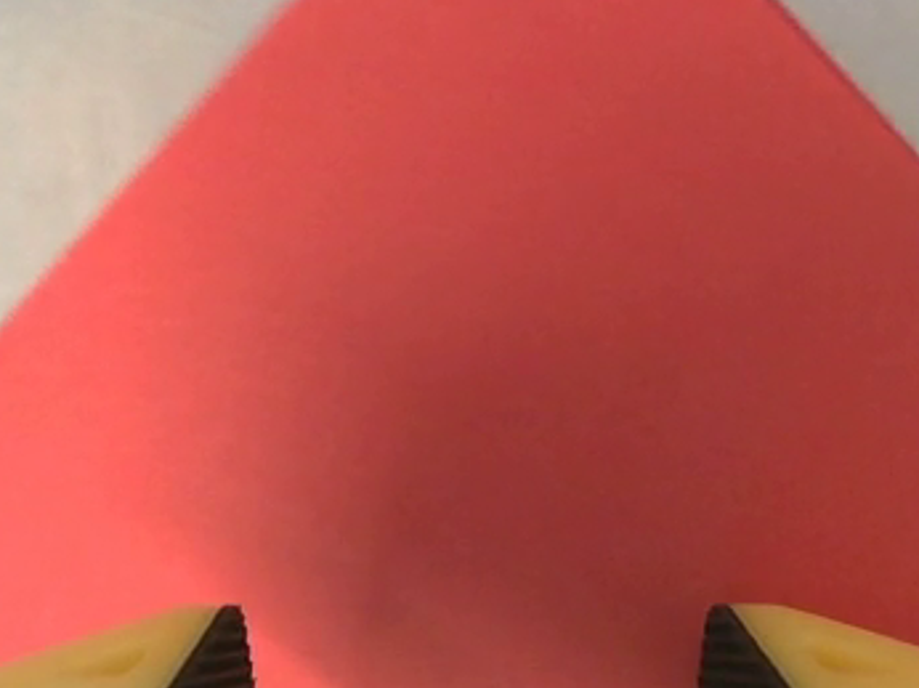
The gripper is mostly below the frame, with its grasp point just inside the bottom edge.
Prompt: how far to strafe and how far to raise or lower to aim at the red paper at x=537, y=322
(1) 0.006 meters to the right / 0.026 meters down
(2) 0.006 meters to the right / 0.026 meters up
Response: (2) 0.006 meters to the right / 0.026 meters up

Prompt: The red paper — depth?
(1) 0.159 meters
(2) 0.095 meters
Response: (2) 0.095 meters

